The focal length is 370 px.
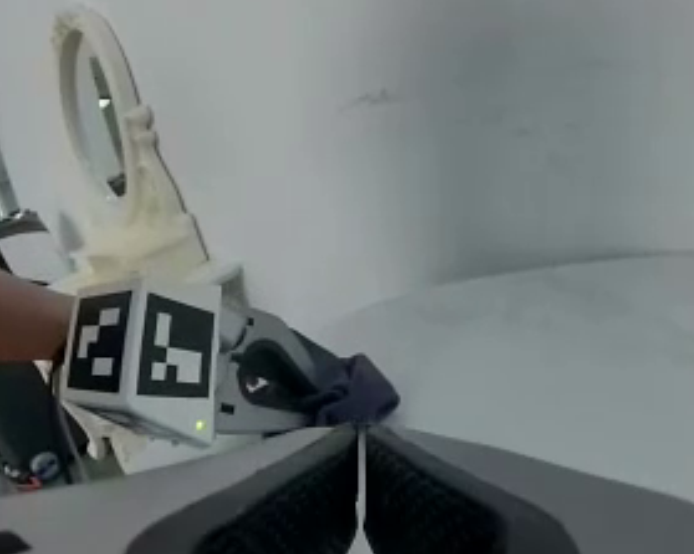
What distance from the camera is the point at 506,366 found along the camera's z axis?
1.102 ft

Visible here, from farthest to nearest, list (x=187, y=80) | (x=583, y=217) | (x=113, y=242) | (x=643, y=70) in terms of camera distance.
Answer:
(x=113, y=242), (x=187, y=80), (x=583, y=217), (x=643, y=70)

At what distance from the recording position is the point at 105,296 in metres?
0.186

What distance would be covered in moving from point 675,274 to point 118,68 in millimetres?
1194

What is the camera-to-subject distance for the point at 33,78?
114.9 centimetres

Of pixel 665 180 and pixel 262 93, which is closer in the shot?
pixel 665 180

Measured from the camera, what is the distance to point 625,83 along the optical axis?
0.333 metres

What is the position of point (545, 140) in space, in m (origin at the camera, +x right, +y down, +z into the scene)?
(0.251, -0.170, 0.416)

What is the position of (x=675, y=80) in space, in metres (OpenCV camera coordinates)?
(0.368, -0.215, 0.300)

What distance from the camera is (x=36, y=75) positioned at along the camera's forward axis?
3.666 ft

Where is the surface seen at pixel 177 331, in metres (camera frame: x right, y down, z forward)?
(-0.092, 0.031, 0.196)

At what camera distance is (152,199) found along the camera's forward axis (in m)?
0.909

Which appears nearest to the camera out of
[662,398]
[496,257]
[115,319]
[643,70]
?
[115,319]

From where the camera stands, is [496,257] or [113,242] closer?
[496,257]

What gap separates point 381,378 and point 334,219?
1.298 ft

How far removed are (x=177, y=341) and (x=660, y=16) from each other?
1.789 ft

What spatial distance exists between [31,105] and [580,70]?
1948 mm

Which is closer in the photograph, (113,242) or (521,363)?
(521,363)

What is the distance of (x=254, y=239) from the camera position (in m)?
0.808

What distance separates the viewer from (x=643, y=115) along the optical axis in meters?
0.338

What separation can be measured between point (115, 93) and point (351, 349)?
890 millimetres

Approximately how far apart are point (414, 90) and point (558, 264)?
0.317 metres

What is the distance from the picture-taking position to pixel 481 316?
1.375 feet
